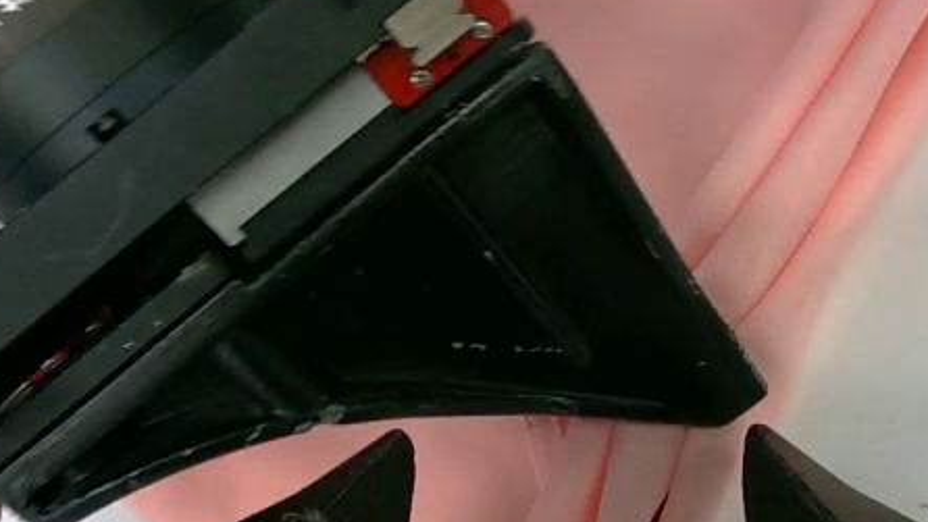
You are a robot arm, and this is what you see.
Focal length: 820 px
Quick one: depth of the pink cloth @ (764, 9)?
In this image, the depth of the pink cloth is roughly 174 mm.
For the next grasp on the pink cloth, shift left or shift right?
With the gripper as reference, the pink cloth sits to the right.
